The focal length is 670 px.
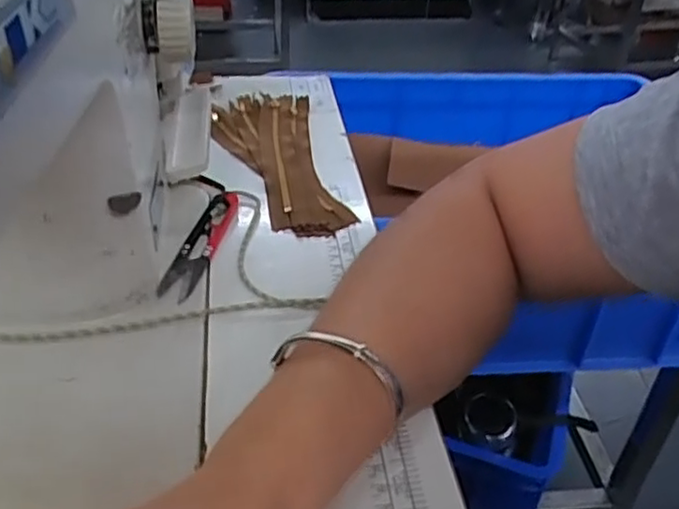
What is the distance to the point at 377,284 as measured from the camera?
31.3 centimetres

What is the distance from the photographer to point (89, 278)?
358 mm

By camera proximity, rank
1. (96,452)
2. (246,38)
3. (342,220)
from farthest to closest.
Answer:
(246,38)
(342,220)
(96,452)

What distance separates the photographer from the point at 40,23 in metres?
0.210

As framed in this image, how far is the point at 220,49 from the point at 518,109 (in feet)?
6.428

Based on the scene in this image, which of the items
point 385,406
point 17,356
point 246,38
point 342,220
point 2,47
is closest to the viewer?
point 2,47

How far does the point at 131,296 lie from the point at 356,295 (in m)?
0.143

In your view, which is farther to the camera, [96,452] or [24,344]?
[24,344]

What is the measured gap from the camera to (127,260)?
1.207 feet

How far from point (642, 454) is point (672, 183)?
0.739 metres

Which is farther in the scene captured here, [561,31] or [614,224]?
[561,31]

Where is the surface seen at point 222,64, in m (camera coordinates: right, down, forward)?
(-0.383, -0.623, 2.207)

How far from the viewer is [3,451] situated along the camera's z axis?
30.2 cm

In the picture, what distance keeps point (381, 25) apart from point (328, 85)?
231.0cm

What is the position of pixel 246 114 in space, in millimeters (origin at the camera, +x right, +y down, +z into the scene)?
(-79, -120, 578)

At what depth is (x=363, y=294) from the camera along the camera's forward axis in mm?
311

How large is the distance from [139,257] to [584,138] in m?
0.244

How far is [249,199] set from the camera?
475 millimetres

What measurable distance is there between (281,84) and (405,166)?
163 millimetres

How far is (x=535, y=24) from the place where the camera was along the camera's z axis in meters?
2.578

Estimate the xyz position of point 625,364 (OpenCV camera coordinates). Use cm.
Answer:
(30.6, 11.8, 72.3)

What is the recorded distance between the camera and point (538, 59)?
8.431 feet
